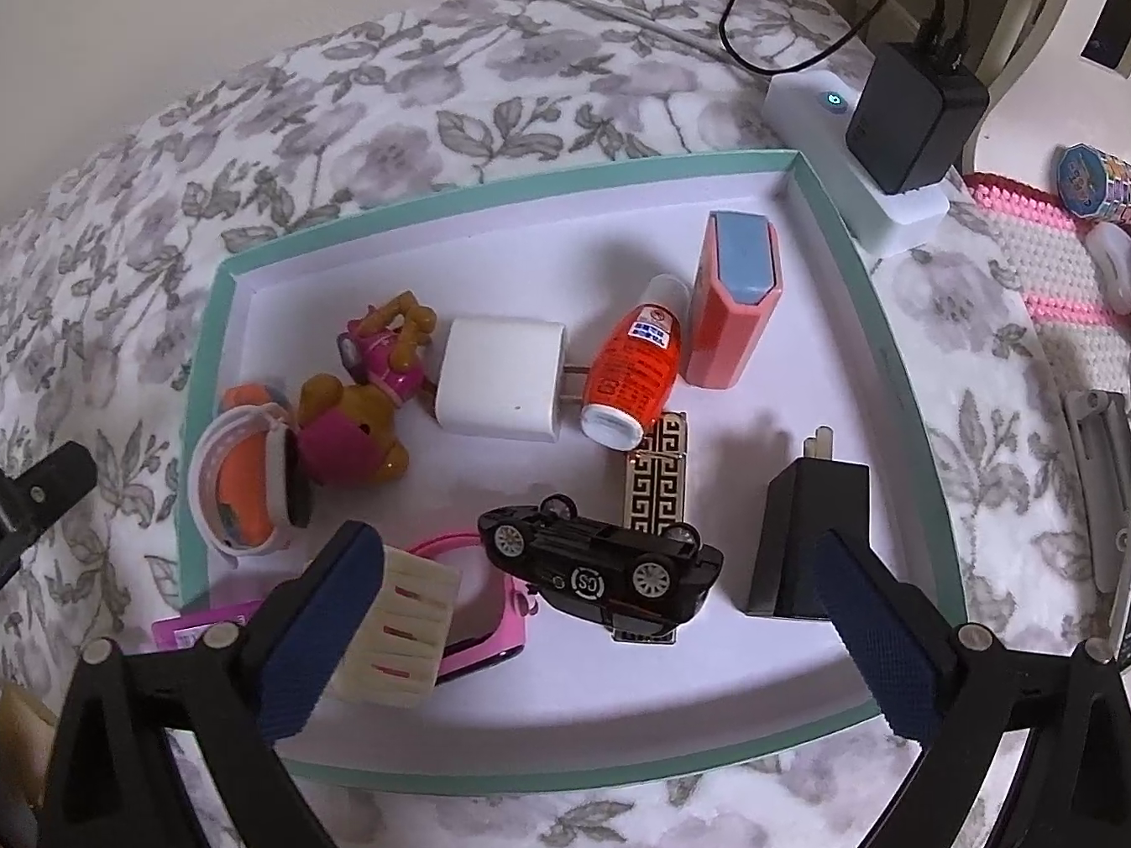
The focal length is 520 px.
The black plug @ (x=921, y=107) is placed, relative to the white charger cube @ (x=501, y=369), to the right in this shot.
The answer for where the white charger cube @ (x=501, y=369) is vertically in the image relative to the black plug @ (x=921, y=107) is down.
